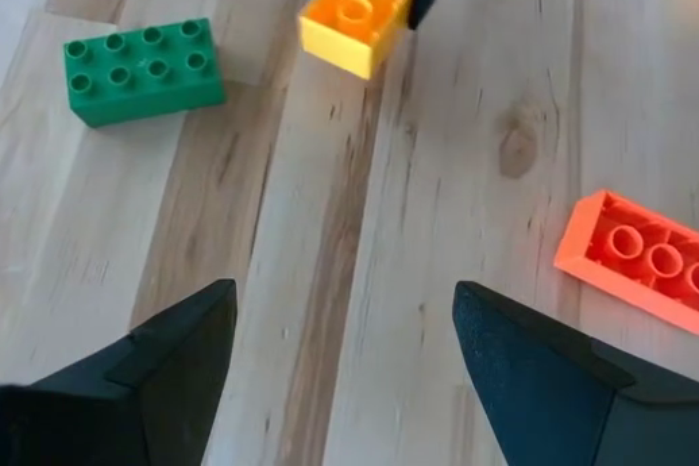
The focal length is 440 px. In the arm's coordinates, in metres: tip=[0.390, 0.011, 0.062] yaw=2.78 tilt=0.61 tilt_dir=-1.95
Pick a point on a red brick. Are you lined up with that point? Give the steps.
Red brick: pixel (661, 255)
Spot straight below the gripper: (336, 319)
Gap right in the picture ~ 0.128 m
Gap up in the picture ~ 0.023 m
Picture right, in the arm's axes = (cos(yaw), sin(yaw)) = (cos(2.78), sin(2.78)) = (-0.935, 0.354)
Picture up, in the arm's axes = (-sin(yaw), cos(yaw)) = (-0.354, -0.935)
Move = gap right * picture right + gap up * picture up = 0.128 * (-0.935, 0.354) + 0.023 * (-0.354, -0.935) = (-0.128, 0.024) m
Target = tip + move = (0.390, 0.011) + (-0.128, 0.024) = (0.262, 0.035) m
Length of the move = sqrt((-0.128)**2 + 0.024**2) = 0.130 m
Lined up (within 0.02 m)? 0.130 >= 0.02, so no
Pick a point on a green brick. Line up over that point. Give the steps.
Green brick: pixel (142, 69)
Spot straight below the gripper: (336, 319)
Gap right in the picture ~ -0.082 m
Gap up in the picture ~ 0.103 m
Picture right, in the arm's axes = (cos(yaw), sin(yaw)) = (cos(2.78), sin(2.78)) = (-0.935, 0.354)
Picture up, in the arm's axes = (-sin(yaw), cos(yaw)) = (-0.354, -0.935)
Move = gap right * picture right + gap up * picture up = -0.082 * (-0.935, 0.354) + 0.103 * (-0.354, -0.935) = (0.040, -0.125) m
Target = tip + move = (0.390, 0.011) + (0.040, -0.125) = (0.430, -0.114) m
Length of the move = sqrt(0.040**2 + (-0.125)**2) = 0.131 m
Already lined up (within 0.02 m)? 0.131 >= 0.02, so no
